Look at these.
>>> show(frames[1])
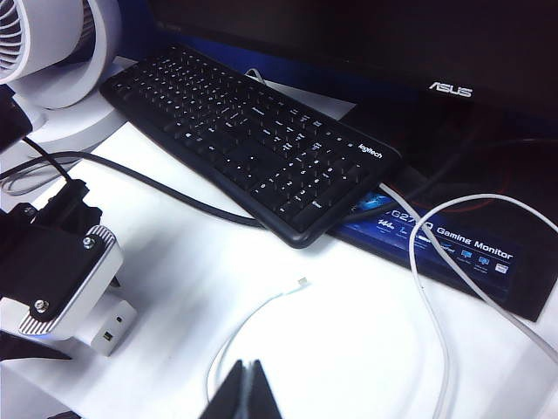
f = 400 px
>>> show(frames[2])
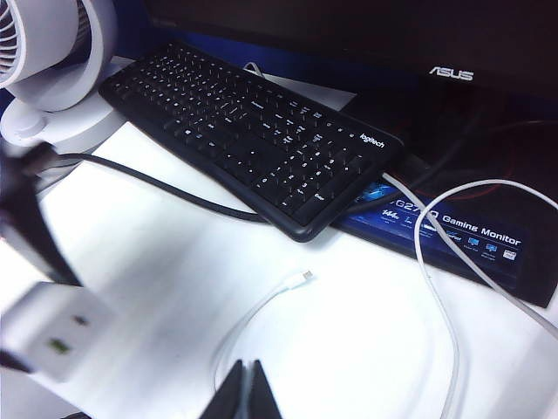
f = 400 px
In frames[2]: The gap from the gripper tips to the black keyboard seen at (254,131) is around 0.377 m.
